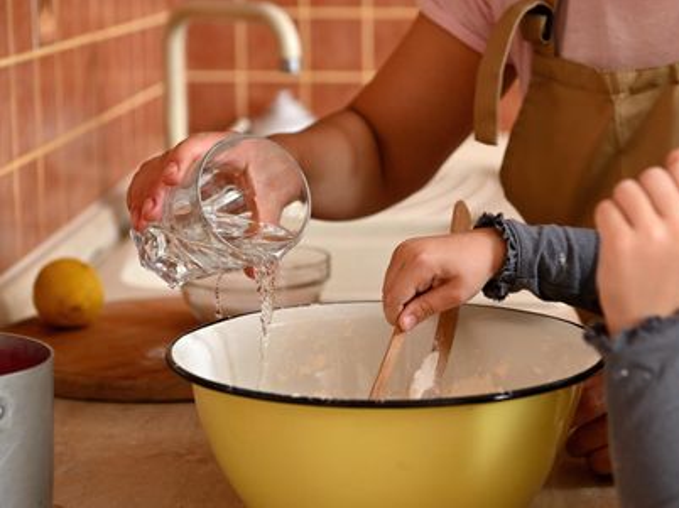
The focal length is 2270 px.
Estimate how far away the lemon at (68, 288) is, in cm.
241.0
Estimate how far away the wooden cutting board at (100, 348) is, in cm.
235.5
